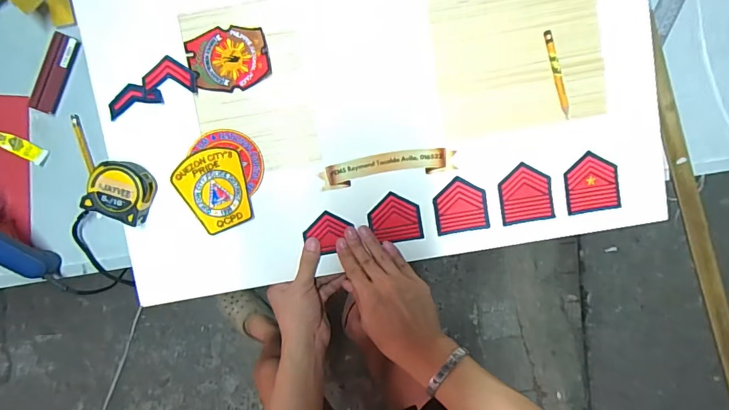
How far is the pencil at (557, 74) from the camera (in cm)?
51.7
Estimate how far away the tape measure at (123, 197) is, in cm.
51.7
